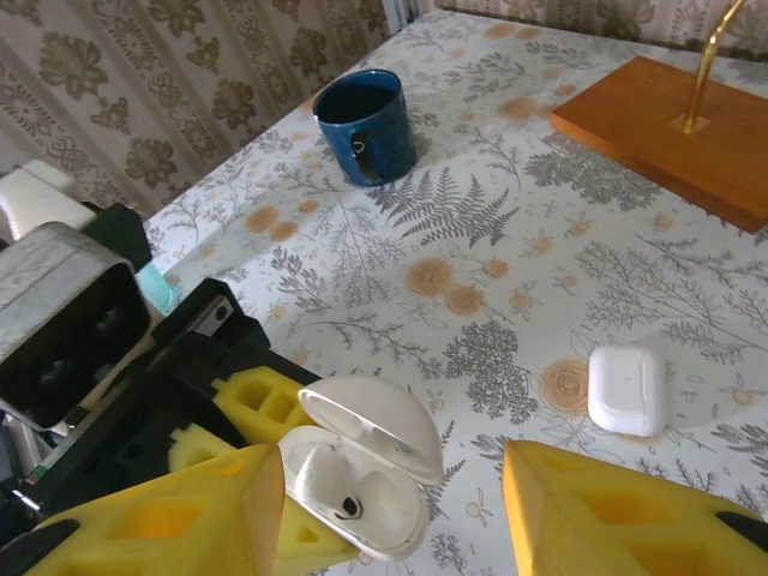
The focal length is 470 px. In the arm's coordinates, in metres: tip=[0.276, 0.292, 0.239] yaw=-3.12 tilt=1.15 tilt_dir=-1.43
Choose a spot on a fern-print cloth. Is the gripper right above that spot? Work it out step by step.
Fern-print cloth: at (471, 281)
Where the gripper would land: (434, 518)
Gap right in the image ≈ 0.015 m
Gap up in the image ≈ 0.222 m
Image right, in the arm's axes = (cos(yaw), sin(yaw)) = (cos(-3.12), sin(-3.12)) = (-1.000, -0.022)
Image up, in the arm's axes = (-sin(yaw), cos(yaw)) = (0.022, -1.000)
Move = gap right × image right + gap up × image up = 0.015 × (-1.000, -0.022) + 0.222 × (0.022, -1.000) = (-0.010, -0.222) m
Goal = tip + move = (0.276, 0.292) + (-0.010, -0.222) = (0.266, 0.070) m
Distance to move = √((-0.010)² + (-0.222)²) = 0.222 m
Lined up (within 0.02 m)? 0.222 ≥ 0.02, so no
